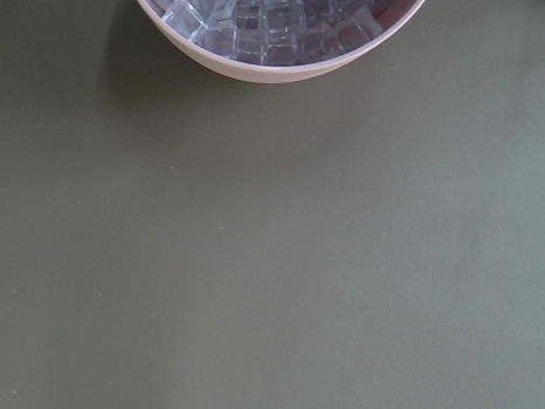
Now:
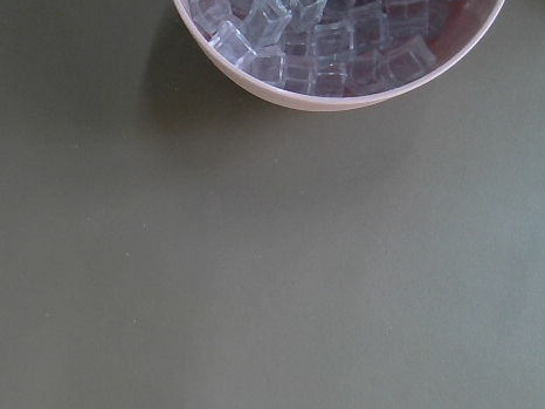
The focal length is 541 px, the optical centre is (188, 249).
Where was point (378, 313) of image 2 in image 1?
[336, 280]
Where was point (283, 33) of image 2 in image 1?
[235, 7]
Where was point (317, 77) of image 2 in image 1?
[268, 50]
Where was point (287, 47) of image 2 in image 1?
[239, 20]
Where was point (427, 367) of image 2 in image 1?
[384, 331]
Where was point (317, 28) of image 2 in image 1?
[268, 1]
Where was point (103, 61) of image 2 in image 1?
[64, 40]
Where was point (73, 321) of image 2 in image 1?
[39, 296]
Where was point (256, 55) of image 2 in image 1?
[208, 29]
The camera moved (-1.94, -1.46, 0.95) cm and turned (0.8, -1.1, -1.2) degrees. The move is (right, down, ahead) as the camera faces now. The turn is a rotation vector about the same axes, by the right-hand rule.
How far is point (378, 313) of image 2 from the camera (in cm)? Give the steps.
Match in image 1: (336, 280)
Lens distortion: small
With the camera's turn undone = (336, 280) rotated by (-0.8, 1.1, 1.2) degrees = (347, 291)
Disparity in x = 347 - 378 = -31 px
Pixels from centre = 347 - 188 = 159 px
Depth = (focal length * move right - pixels from centre * move ahead) / disparity = (541 * (-1.94) - 159 * 0.95) / (-31) = (-1049.54 - 151.05) / (-31) = -1200.59 / (-31) = 38.7 cm
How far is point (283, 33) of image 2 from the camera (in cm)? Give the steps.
Match in image 1: (235, 7)
Lens distortion: small
With the camera's turn undone = (235, 7) rotated by (-0.8, 1.1, 1.2) degrees = (250, 17)
Disparity in x = 250 - 283 = -33 px
Pixels from centre = 250 - 188 = 62 px
Depth = (focal length * move right - pixels from centre * move ahead) / disparity = (541 * (-1.94) - 62 * 0.95) / (-33) = (-1049.54 - 58.9) / (-33) = -1108.44 / (-33) = 33.6 cm
